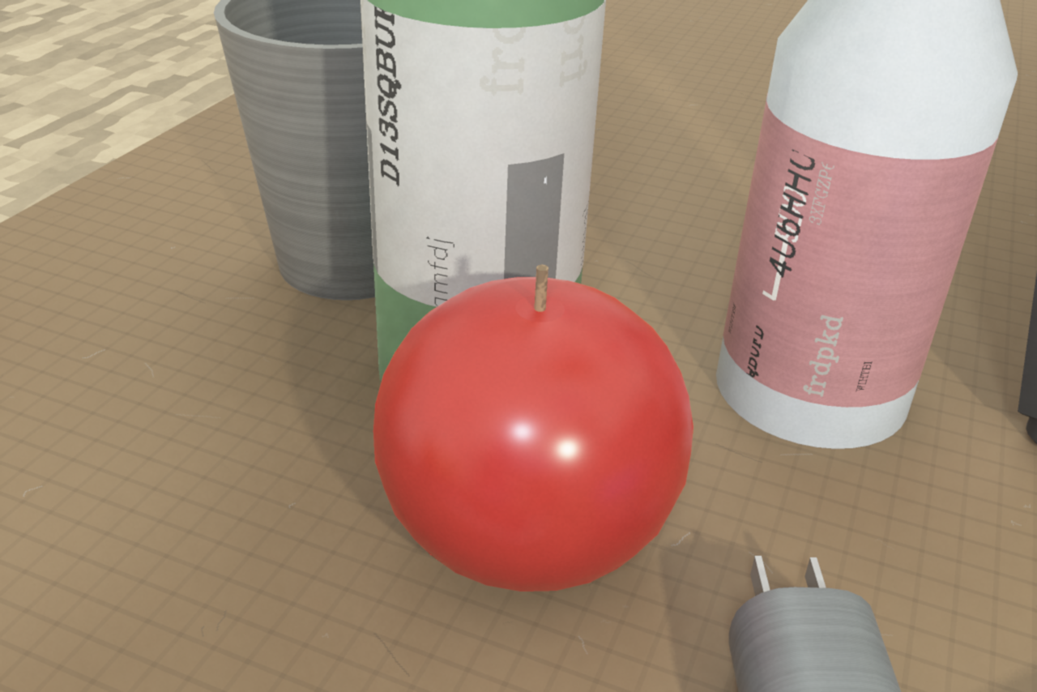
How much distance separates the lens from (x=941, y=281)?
270 mm

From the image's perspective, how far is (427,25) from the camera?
0.231 meters

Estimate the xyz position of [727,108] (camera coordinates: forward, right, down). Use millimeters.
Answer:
(502, 102, -115)

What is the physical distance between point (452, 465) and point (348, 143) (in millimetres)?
135

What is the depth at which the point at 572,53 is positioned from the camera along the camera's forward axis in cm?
24.1

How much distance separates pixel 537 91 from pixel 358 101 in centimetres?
7.9

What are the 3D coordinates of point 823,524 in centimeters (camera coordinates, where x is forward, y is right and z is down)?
(26.9, 7.9, 4.6)

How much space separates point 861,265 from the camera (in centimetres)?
26.0

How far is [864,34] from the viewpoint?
23.7 cm

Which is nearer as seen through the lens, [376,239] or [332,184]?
[376,239]

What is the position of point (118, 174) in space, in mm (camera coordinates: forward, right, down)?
(418, -162, -69)

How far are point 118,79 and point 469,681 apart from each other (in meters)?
2.926

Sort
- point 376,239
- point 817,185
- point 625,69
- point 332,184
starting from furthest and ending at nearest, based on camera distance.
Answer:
point 625,69
point 332,184
point 376,239
point 817,185

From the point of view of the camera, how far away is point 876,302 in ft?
0.872

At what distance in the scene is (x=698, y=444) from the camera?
0.293 metres

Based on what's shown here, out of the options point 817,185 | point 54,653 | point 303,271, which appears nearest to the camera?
point 54,653

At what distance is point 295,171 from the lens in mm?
316

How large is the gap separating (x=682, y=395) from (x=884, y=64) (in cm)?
8.9

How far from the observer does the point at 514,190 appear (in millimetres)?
253

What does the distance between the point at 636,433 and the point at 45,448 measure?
0.168 m

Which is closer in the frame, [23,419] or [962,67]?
[962,67]

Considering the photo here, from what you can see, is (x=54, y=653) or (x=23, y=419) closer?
(x=54, y=653)

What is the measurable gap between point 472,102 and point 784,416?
0.416 ft
